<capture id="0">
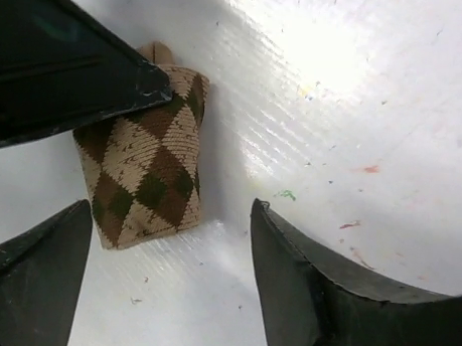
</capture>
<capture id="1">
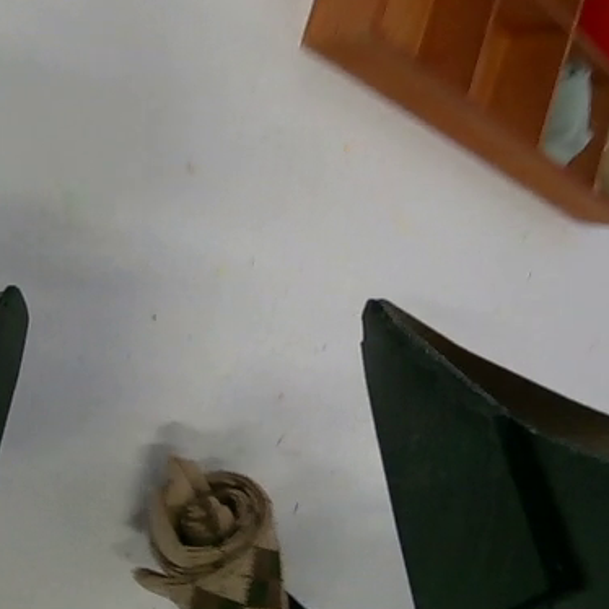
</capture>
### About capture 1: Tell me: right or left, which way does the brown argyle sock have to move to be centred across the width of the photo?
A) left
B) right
B)

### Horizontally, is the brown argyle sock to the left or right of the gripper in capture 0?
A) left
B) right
A)

